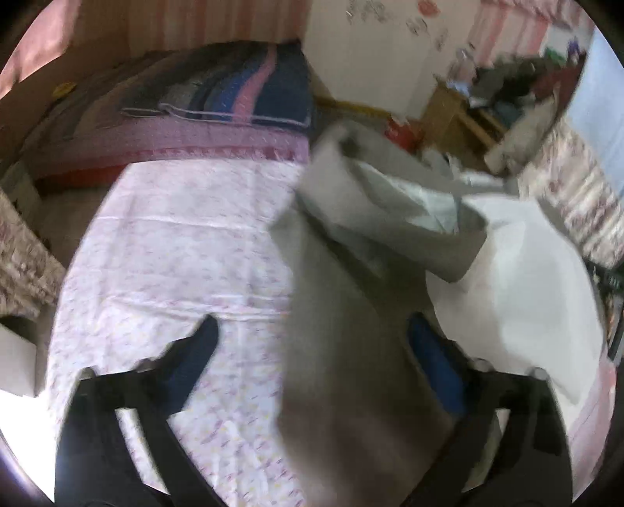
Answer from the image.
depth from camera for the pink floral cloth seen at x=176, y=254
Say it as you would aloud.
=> nineteen centimetres
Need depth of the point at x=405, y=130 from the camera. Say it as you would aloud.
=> one hundred sixty-three centimetres
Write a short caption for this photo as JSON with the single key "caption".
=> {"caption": "Two dark gripper jaws over a floral sheet with a grey garment on it"}
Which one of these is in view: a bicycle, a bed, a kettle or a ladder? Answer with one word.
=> Bed
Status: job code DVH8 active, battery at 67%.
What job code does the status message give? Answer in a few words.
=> Job code DVH8
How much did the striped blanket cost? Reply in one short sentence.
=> I can't tell the blanket's price from a photo.
